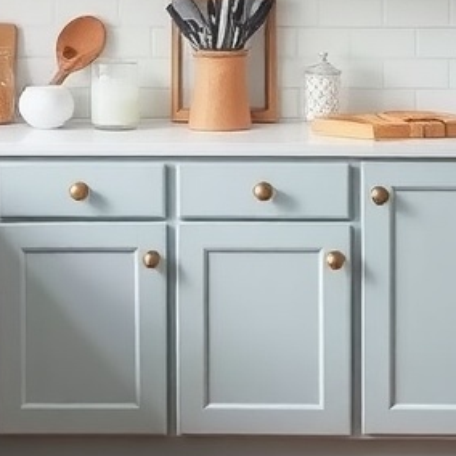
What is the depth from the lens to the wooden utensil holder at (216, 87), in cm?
453.5
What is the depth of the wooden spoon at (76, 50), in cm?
479.7
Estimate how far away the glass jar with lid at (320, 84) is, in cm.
464.1
